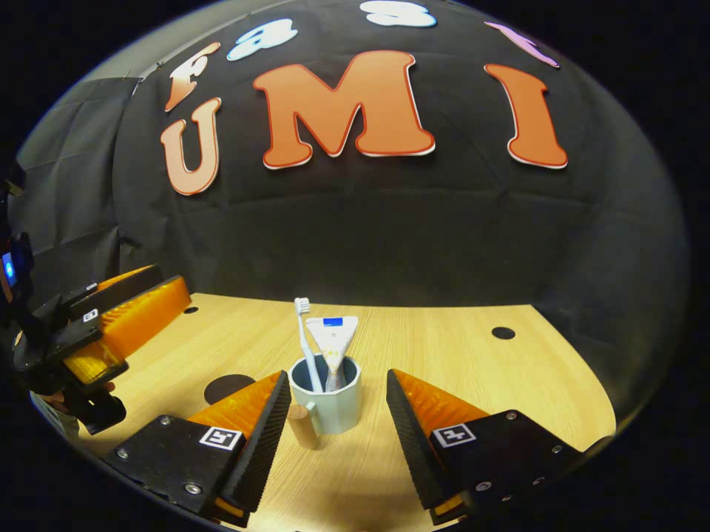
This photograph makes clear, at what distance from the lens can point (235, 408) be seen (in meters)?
0.084

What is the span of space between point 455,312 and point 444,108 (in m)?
0.534

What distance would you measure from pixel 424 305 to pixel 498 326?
0.205 meters

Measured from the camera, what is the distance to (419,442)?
2.53 inches

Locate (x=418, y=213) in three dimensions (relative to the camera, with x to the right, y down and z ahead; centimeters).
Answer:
(14.0, -13.1, 49.6)

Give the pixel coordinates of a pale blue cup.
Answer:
[332, 410]

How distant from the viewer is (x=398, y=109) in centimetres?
39.7

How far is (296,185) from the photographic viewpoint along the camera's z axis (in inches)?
20.64

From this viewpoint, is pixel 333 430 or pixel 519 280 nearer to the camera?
pixel 333 430

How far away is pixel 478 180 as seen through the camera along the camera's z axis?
432 mm

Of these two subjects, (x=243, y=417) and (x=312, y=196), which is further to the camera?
(x=312, y=196)

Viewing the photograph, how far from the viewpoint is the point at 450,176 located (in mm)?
445

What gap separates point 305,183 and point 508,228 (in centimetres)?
48.9

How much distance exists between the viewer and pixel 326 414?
203mm

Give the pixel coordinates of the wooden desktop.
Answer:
(450, 355)

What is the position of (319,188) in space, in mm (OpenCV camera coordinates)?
(-80, -205, 517)

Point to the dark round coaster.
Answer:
(227, 386)

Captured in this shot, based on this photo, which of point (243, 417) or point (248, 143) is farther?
point (248, 143)

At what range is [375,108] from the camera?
40.5 centimetres

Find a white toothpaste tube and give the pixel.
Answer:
(332, 343)

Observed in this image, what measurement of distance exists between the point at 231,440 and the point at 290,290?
602mm
